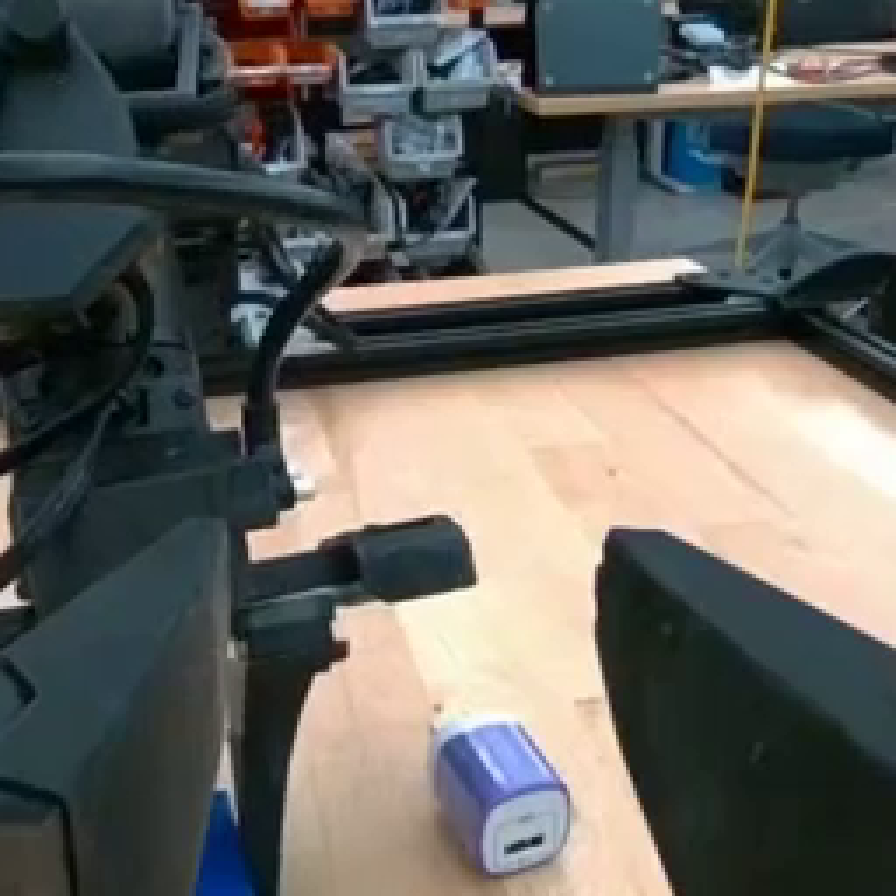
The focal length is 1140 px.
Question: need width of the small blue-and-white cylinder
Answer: I'd say 4 cm.

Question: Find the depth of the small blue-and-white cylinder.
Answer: Depth: 31 cm.

